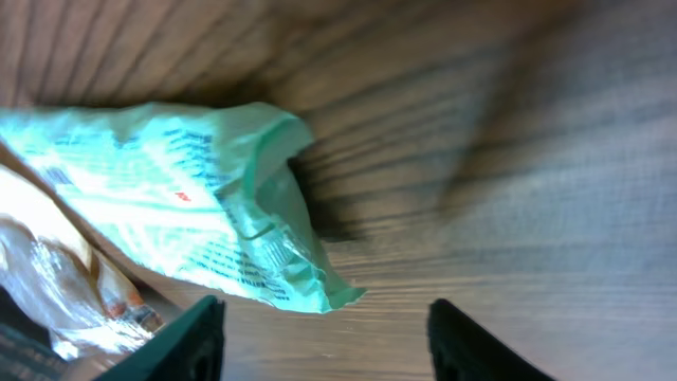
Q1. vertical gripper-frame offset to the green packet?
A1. 1.5 in up

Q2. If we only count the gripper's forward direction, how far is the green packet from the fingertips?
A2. 0.3 in

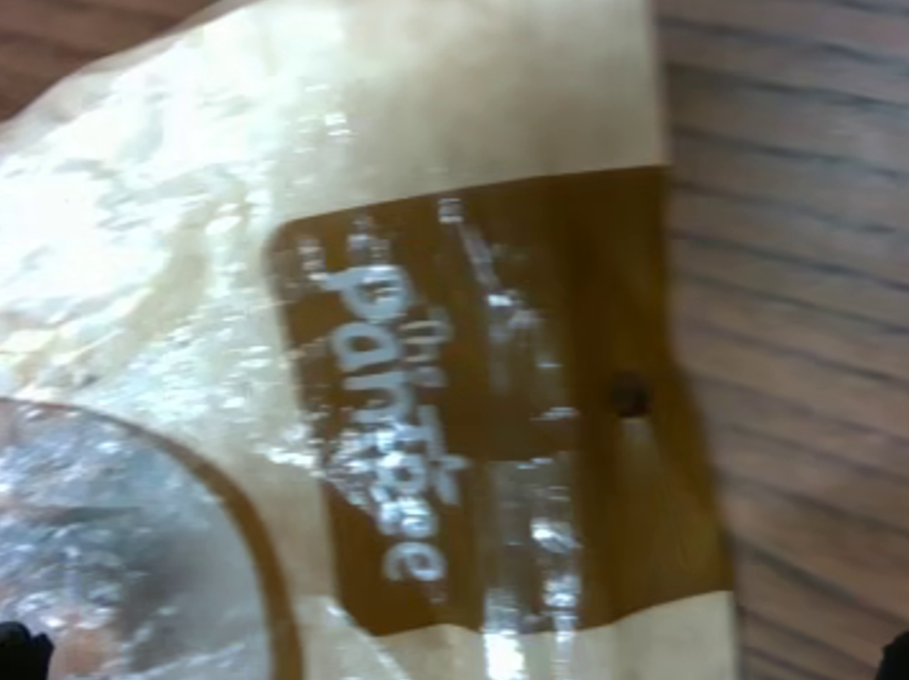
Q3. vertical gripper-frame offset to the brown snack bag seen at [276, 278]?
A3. 1.2 in up

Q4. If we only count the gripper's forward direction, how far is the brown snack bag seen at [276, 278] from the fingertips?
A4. 2.0 in

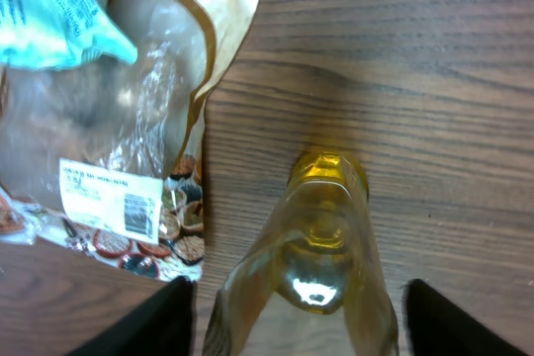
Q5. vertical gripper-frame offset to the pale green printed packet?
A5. 2.8 in up

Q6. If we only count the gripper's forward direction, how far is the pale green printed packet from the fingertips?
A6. 2.9 in

